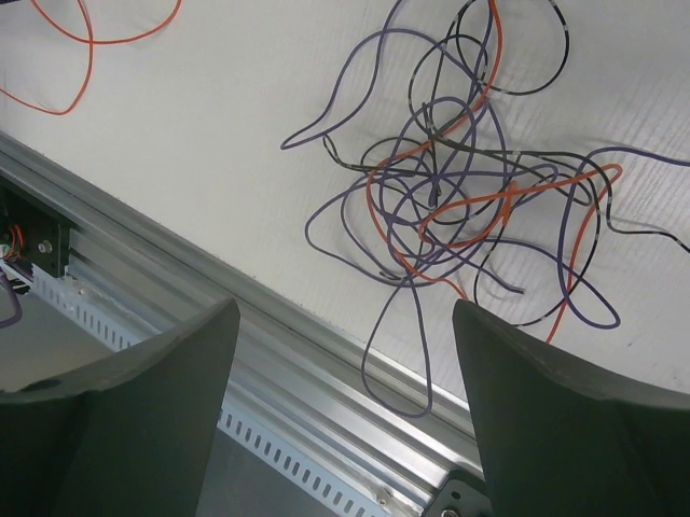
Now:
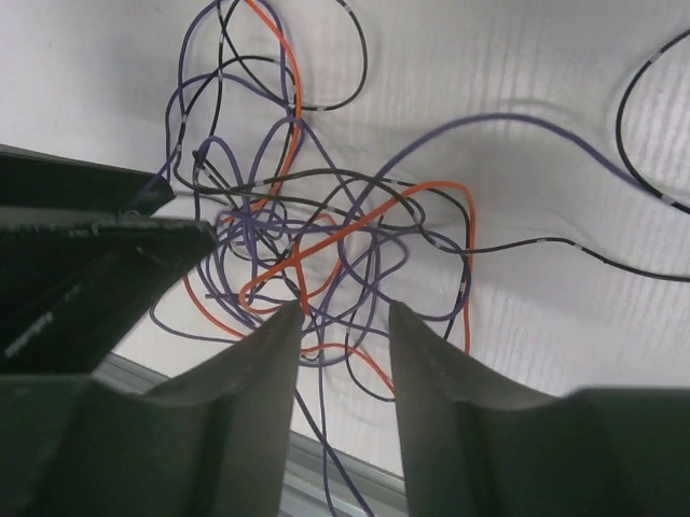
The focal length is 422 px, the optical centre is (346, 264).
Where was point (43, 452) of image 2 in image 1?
on the gripper
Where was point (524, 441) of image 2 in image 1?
on the gripper
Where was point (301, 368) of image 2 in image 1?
[384, 284]
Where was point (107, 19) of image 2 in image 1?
out of view
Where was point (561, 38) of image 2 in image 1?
out of view
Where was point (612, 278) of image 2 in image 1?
out of view
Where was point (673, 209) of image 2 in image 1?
out of view
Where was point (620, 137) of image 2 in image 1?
out of view
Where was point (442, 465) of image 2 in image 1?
on the gripper
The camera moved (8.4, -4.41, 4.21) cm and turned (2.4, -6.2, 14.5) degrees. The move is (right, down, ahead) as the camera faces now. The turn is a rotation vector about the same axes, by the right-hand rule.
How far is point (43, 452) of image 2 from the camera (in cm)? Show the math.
In image 1: it moves with the camera, so can't triangulate
Depth by eye ≈ 3.0 cm
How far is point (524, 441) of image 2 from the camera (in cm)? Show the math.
In image 1: it moves with the camera, so can't triangulate
Depth by eye ≈ 4.4 cm
